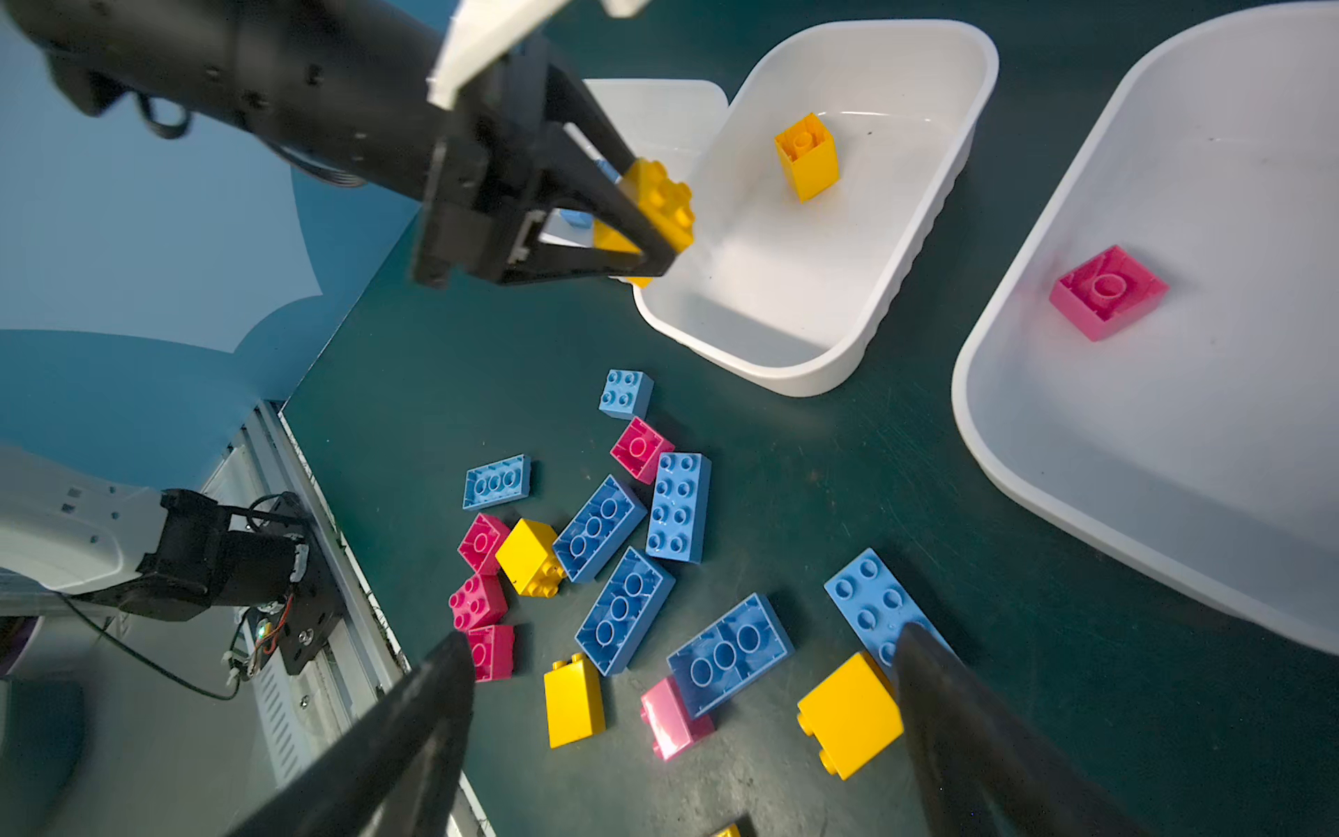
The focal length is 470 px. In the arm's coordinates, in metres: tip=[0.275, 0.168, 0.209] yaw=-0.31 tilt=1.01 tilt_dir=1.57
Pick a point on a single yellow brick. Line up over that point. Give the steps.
Single yellow brick: at (806, 155)
Going straight down, the gripper lands at: (825, 644)
Gap right in the image ≈ 0.038 m, ignoring height (the point only appears left of the landing spot because of the viewpoint)
Gap up in the image ≈ 0.289 m
Image right, in the arm's axes = (cos(yaw), sin(yaw)) = (cos(-0.31), sin(-0.31)) = (0.952, -0.305)
Image up, in the arm's axes = (-sin(yaw), cos(yaw)) = (0.305, 0.952)
Move = gap right × image right + gap up × image up = 0.038 × (0.952, -0.305) + 0.289 × (0.305, 0.952) = (0.124, 0.264) m
New position = tip + move = (0.275, 0.168) + (0.124, 0.264) = (0.399, 0.432) m
Distance to move = √(0.124² + 0.264²) = 0.292 m
Lined up before moving (within 0.02 m)? 0.292 ≥ 0.02, so no
